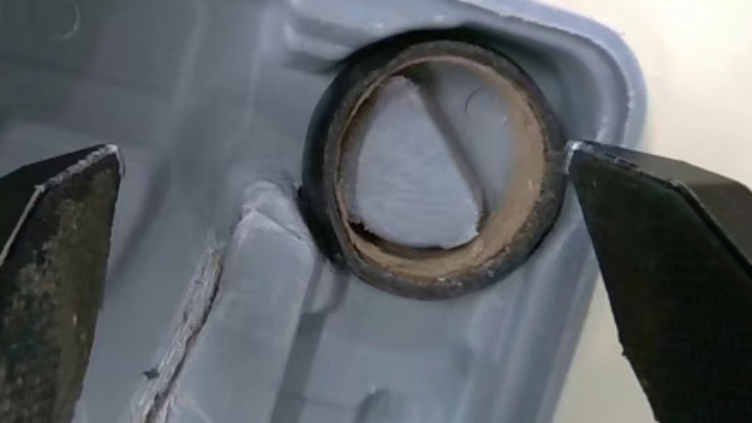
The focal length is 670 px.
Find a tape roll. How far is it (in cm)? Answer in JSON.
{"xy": [423, 272], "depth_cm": 10.8}
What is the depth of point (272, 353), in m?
0.108
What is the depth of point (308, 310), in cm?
10.9
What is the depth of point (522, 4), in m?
0.099
